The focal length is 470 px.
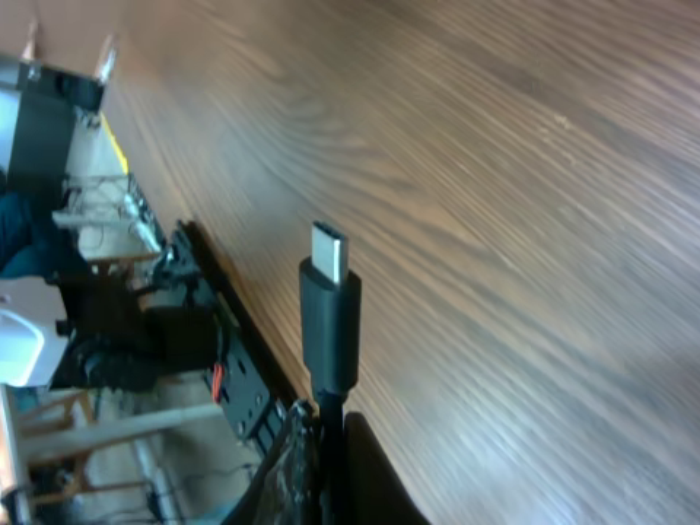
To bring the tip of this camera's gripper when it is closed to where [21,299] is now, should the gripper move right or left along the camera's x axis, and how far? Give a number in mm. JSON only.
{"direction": "left", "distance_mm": 219}

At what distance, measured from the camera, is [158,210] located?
0.611m

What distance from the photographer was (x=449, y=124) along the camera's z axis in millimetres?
299

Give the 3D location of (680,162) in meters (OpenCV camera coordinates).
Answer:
(0.148, -0.045, 0.213)

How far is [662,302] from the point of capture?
0.710 feet

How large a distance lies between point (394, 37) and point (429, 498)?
1.021 ft

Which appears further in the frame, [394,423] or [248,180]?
[248,180]

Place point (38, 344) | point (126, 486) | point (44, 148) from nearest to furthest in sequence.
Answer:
point (38, 344) → point (126, 486) → point (44, 148)

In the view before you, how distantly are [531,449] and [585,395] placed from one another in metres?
0.044

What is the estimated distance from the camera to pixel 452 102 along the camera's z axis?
0.297m

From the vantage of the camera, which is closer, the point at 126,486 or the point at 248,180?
the point at 248,180

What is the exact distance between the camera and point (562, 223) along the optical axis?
0.816ft

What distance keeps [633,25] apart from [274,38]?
1.005 feet

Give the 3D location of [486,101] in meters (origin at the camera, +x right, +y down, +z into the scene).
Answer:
(0.081, -0.095, 0.281)

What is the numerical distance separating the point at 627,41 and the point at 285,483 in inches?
10.12

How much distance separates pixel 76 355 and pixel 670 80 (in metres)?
0.385

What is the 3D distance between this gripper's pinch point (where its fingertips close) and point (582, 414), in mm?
192

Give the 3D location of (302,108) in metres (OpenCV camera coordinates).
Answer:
(-0.041, -0.132, 0.404)

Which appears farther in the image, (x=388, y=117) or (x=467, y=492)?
(x=388, y=117)

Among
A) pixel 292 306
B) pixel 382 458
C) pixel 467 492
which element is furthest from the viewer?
pixel 292 306

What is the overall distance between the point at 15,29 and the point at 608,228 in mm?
827

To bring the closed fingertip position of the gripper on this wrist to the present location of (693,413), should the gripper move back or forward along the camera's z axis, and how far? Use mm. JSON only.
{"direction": "forward", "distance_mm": 113}

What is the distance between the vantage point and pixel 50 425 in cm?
194.8

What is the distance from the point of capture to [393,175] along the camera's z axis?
0.330 meters

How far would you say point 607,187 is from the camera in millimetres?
234

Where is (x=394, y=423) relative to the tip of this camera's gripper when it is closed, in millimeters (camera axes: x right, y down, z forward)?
(33, 76, 230)

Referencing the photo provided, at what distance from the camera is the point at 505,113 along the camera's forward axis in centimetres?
27.2
